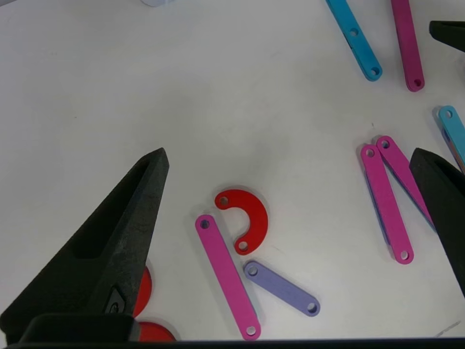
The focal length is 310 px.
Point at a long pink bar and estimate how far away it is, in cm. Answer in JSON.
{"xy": [379, 182], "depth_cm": 33.0}
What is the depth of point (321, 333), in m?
0.318
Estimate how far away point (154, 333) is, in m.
0.300
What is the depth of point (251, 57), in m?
0.348
